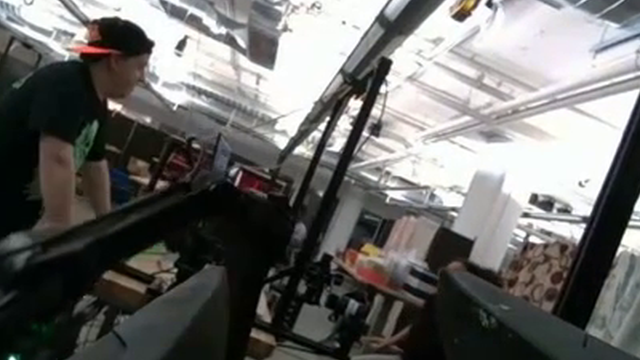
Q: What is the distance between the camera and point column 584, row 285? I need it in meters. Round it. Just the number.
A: 0.7
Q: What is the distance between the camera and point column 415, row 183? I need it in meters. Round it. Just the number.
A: 5.2
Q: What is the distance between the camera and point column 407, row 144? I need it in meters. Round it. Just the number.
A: 5.1
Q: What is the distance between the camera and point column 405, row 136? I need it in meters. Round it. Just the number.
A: 5.2
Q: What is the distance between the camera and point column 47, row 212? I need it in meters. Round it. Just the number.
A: 1.4
